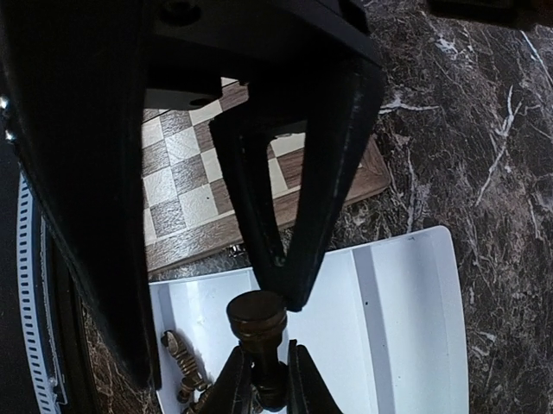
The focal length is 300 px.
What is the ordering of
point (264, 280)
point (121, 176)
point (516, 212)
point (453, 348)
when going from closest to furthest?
point (121, 176), point (264, 280), point (453, 348), point (516, 212)

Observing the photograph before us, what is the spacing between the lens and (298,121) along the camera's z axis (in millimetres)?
83

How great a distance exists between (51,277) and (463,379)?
44.1cm

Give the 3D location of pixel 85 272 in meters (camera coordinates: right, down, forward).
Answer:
(-0.027, 0.009, 0.037)

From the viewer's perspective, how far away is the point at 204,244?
0.24 meters

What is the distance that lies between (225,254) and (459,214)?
0.22 m

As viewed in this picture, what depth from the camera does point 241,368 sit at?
2.86 inches

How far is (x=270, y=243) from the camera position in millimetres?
98

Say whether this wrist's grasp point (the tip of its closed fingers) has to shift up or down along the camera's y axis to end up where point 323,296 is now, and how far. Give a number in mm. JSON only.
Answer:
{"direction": "down", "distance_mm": 23}

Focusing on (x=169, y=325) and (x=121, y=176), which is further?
(x=169, y=325)

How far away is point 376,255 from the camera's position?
0.24 metres

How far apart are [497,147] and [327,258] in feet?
0.71

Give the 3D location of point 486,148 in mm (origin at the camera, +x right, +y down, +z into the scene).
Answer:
(224, -61, 244)

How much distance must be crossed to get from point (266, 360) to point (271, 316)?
0.050ft

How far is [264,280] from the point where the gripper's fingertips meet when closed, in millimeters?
28

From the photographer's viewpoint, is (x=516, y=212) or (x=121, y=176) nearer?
(x=121, y=176)

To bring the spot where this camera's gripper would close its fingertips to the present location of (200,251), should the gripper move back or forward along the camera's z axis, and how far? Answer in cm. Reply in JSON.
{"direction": "forward", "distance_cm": 14.8}

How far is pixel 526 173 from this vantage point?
0.23 metres

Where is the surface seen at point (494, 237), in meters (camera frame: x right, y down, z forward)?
(0.219, 0.029, 0.229)

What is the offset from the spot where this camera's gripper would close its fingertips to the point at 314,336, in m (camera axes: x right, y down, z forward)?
(0.039, 0.059, 0.142)

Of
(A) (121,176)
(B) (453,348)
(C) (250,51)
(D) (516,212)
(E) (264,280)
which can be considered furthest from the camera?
(D) (516,212)

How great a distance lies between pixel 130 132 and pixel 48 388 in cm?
42.3

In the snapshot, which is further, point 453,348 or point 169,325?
point 169,325

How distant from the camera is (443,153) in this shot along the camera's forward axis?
0.25 m

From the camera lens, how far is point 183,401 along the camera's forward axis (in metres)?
0.23

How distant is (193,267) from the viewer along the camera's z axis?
262mm

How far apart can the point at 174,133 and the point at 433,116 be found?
25.7 centimetres
